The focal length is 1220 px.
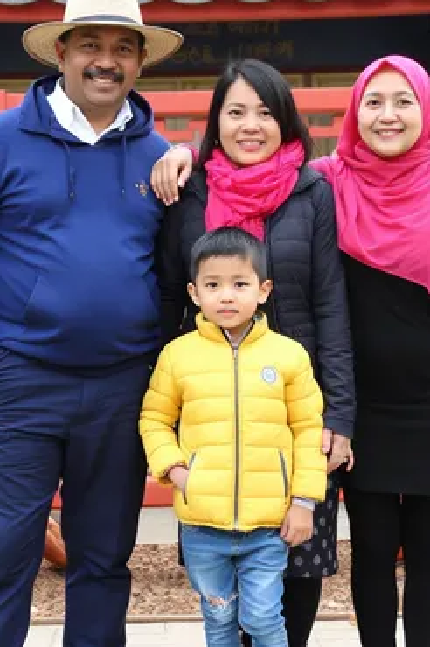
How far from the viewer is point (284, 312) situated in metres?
3.29

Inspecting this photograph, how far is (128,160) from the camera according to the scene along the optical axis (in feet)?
10.9

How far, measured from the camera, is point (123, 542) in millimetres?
3440

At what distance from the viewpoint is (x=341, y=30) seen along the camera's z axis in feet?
24.6

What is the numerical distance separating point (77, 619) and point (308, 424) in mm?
889

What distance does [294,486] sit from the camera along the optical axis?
321 cm

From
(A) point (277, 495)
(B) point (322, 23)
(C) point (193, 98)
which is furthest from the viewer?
(B) point (322, 23)

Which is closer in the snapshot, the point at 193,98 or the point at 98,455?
the point at 98,455

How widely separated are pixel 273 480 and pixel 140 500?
0.50 meters

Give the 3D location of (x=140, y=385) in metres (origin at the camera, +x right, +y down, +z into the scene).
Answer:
(-0.21, 0.17, 3.37)

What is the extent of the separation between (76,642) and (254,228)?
1.28 m

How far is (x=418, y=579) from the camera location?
3.45m

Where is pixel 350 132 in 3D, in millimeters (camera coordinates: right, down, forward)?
(366, -518, 3318)

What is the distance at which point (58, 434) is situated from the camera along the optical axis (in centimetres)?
330

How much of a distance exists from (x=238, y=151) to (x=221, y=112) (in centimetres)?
13

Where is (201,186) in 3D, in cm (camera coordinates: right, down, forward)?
(-4, -37, 334)

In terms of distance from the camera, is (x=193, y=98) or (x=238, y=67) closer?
(x=238, y=67)

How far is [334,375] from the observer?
10.6 feet

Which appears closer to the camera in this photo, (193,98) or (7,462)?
(7,462)

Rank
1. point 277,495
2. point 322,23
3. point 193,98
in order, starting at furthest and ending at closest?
point 322,23
point 193,98
point 277,495

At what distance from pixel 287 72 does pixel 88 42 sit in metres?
4.53

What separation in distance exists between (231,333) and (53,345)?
0.47 metres

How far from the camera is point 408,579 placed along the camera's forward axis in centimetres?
348
